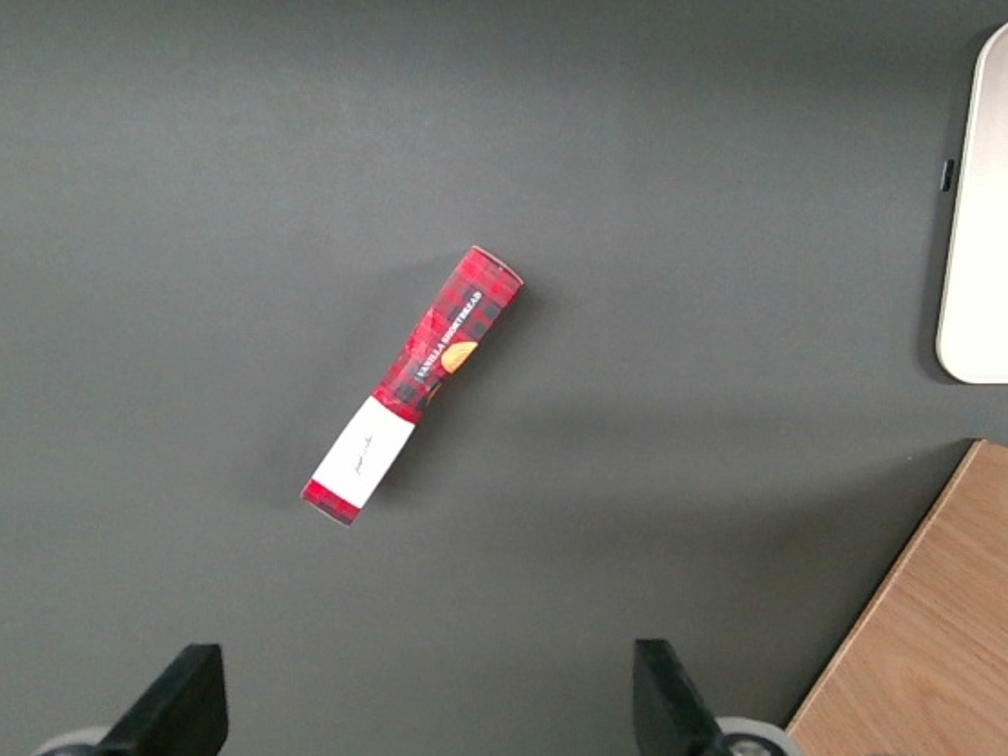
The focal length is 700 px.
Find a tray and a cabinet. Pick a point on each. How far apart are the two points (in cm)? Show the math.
Tray: at (996, 216), depth ≈ 52.6 cm
Cabinet: at (941, 666), depth ≈ 51.1 cm
Difference across the image ≈ 33.8 cm
Depth difference = 52.6 - 51.1 = 1.5 cm
Distance = sqrt(difference across the image^2 + depth difference^2) = sqrt(33.8^2 + 1.5^2) = 33.8 cm
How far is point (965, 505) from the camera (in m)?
0.55
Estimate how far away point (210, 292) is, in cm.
53.5
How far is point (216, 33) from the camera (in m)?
0.49
